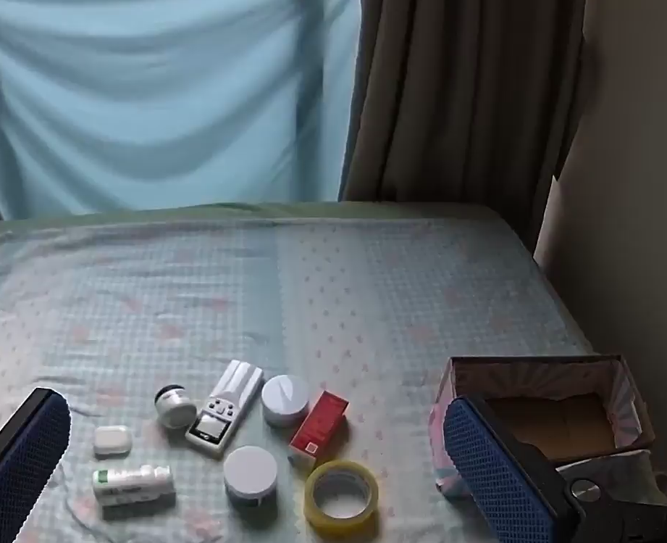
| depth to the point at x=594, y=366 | 62.2 cm. |
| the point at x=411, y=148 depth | 105.9 cm. |
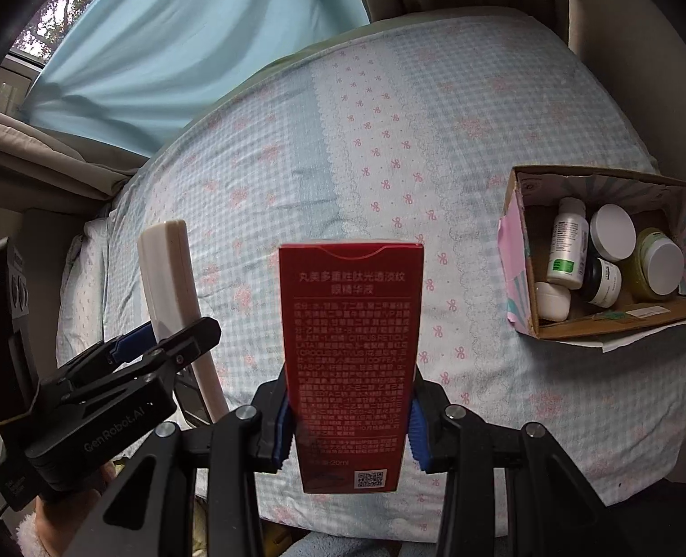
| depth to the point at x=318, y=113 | 45.6 cm. |
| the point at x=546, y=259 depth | 27.7 cm. |
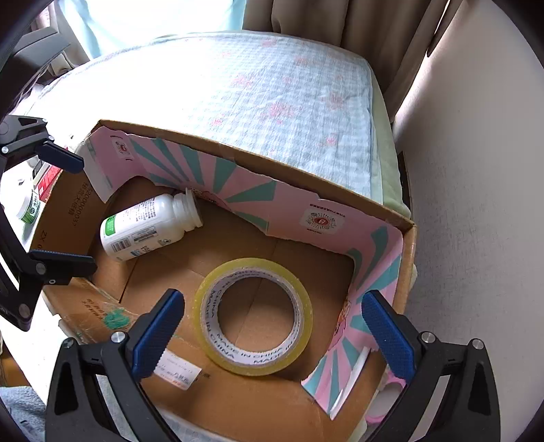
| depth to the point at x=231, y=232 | 21.2 cm. |
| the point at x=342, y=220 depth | 14.7 cm. |
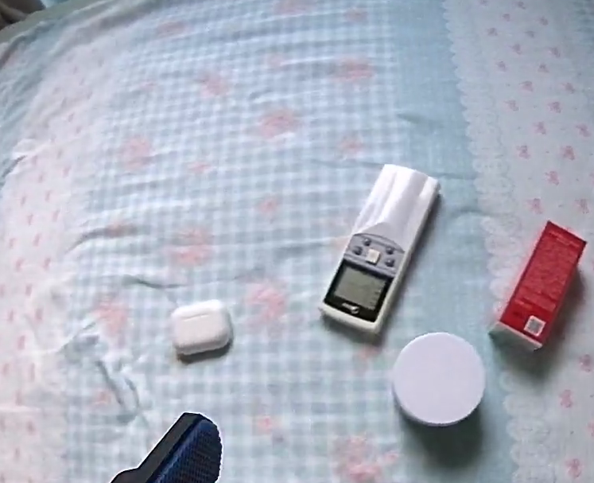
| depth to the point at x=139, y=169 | 54.6 cm. |
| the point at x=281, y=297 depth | 44.6 cm. |
